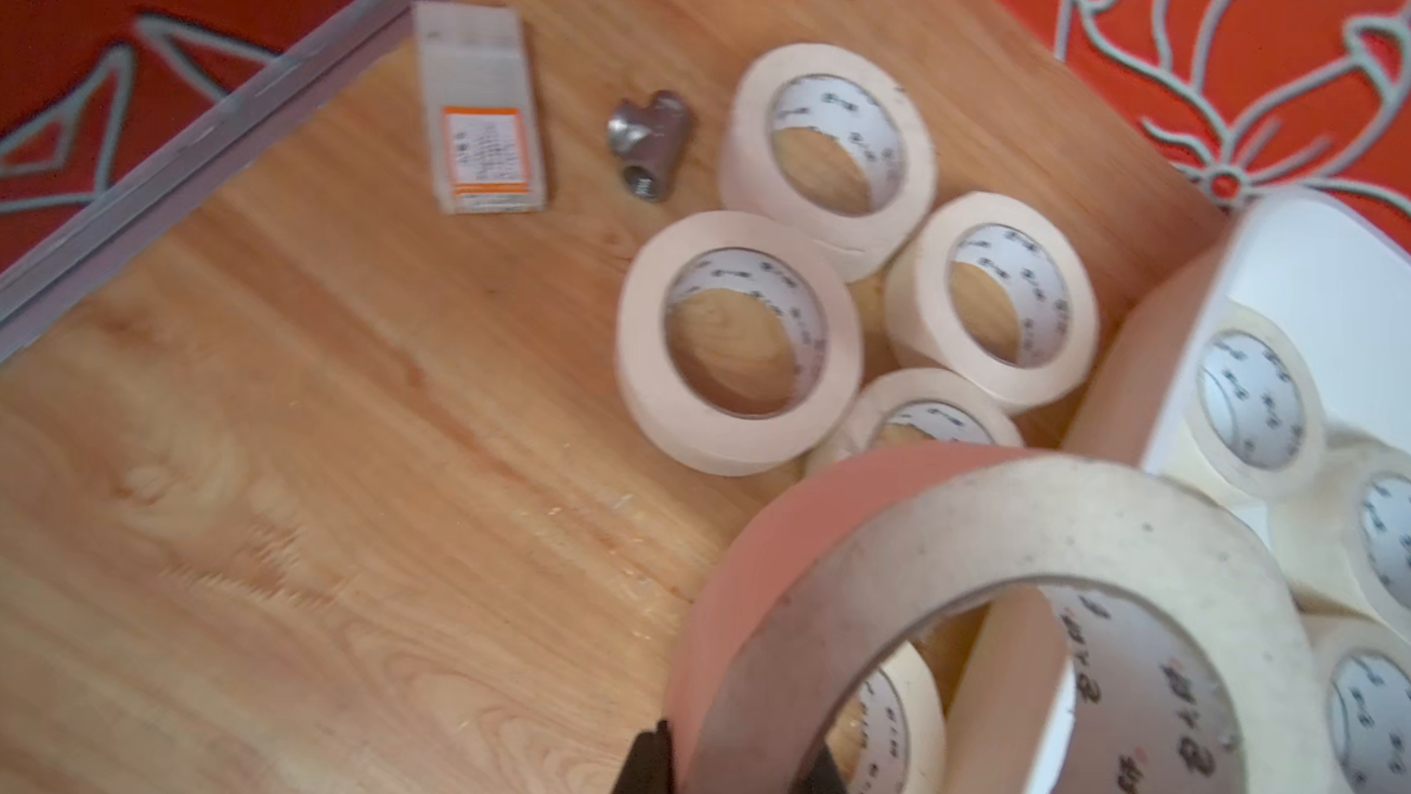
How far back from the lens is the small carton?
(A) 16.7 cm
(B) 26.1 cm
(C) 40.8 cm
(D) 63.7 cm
(B) 26.1 cm
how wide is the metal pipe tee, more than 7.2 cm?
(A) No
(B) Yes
(A) No
